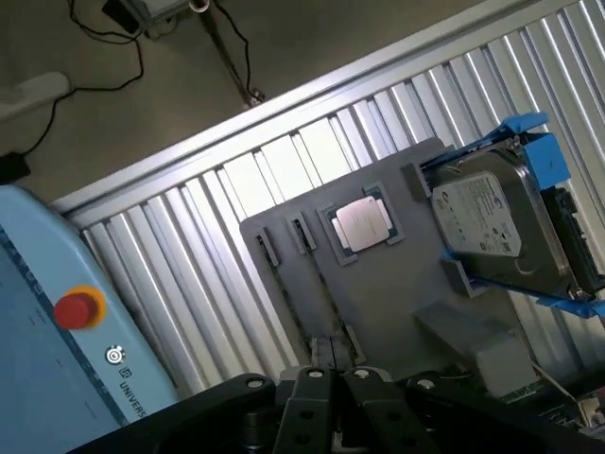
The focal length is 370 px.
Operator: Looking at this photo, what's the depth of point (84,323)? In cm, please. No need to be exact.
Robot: 30 cm
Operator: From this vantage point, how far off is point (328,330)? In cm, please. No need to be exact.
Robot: 35 cm
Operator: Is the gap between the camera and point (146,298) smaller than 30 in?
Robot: yes
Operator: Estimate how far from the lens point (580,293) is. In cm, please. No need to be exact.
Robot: 20 cm
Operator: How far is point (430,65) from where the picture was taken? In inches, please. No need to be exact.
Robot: 14 in
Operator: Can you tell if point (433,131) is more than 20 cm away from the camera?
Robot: yes
